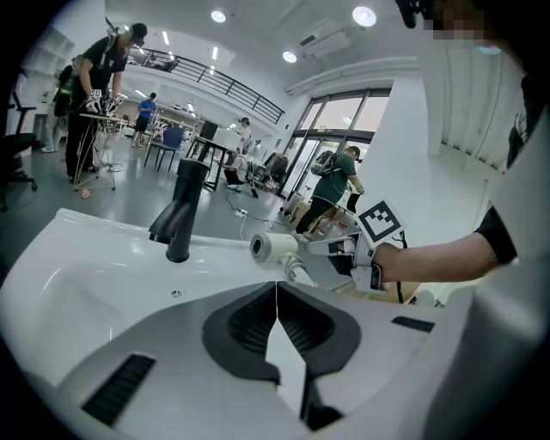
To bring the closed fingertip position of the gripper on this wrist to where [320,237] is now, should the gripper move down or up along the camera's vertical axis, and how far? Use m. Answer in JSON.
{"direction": "down", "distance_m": 0.260}

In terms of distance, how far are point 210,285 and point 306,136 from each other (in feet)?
16.225

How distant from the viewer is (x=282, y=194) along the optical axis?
4.394 meters

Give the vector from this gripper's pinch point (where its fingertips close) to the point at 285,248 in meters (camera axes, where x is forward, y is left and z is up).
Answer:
(0.213, -0.020, -0.021)

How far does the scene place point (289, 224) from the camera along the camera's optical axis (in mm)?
2295

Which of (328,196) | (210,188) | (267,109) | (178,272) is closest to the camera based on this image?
(178,272)

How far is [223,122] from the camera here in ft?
15.740

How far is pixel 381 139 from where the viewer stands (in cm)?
189.7

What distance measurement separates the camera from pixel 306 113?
4.308 meters

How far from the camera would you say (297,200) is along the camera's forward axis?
8.443 feet

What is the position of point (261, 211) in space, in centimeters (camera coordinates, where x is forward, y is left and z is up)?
(218.5, 22.0, 13.0)

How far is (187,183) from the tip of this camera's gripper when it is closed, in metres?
0.165

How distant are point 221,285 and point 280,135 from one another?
5896 millimetres

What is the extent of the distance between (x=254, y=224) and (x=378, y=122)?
12.284ft

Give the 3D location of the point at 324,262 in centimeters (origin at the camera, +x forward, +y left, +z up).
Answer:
(163.9, -67.1, -58.2)

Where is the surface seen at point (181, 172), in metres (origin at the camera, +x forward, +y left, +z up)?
(0.145, 0.123, 0.063)

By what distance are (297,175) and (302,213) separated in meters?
2.164

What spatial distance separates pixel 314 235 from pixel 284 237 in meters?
2.057

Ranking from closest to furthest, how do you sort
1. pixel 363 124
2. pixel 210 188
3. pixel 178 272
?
1. pixel 178 272
2. pixel 210 188
3. pixel 363 124

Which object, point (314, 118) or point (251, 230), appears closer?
point (251, 230)

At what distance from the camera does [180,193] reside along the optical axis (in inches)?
5.97

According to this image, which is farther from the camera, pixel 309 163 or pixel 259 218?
pixel 309 163

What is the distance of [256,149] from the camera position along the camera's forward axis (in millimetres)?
5393

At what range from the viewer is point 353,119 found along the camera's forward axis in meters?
2.688

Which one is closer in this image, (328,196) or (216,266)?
(216,266)

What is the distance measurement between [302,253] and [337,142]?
3307 mm

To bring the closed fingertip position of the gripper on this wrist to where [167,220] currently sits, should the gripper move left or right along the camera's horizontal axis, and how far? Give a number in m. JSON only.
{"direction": "left", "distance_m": 0.119}
